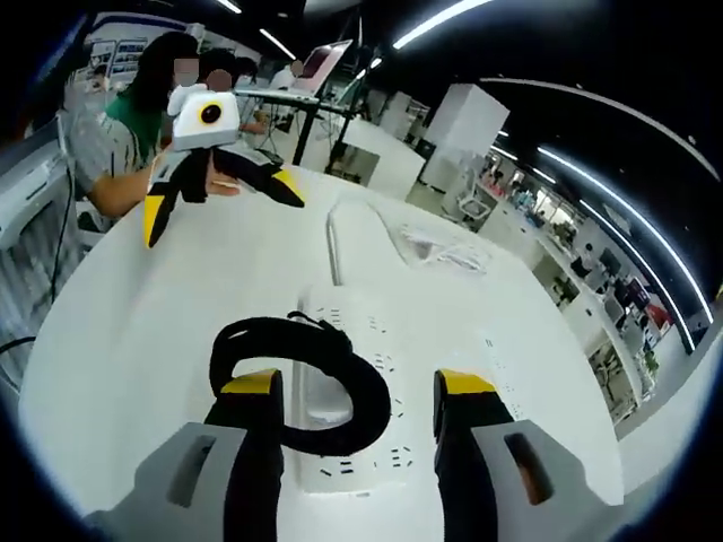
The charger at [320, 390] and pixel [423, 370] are 16.8 centimetres apart.
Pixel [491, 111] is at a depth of 306.0 centimetres.
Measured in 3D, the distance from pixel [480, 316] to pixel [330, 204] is 36.5 centimetres.
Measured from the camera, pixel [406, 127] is 455.1 centimetres away.
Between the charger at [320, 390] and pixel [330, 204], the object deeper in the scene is pixel [330, 204].
